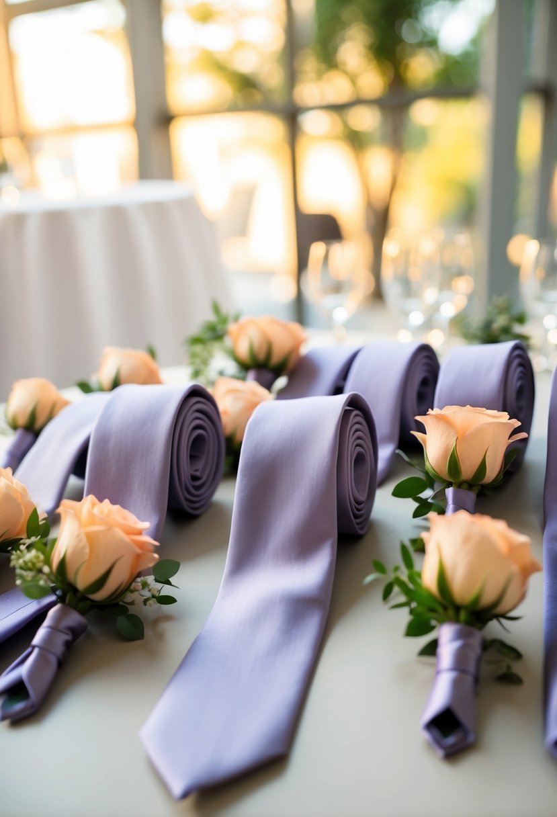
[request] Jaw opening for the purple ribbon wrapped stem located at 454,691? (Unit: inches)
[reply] 0.8 in
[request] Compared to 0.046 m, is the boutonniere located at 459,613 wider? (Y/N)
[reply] Y
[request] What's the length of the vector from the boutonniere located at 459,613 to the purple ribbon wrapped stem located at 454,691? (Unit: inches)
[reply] 1.5 in
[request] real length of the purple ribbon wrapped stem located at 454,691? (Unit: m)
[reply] 0.064 m
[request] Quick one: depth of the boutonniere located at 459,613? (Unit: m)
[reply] 0.596 m
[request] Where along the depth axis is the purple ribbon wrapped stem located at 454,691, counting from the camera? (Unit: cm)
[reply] 57.9 cm
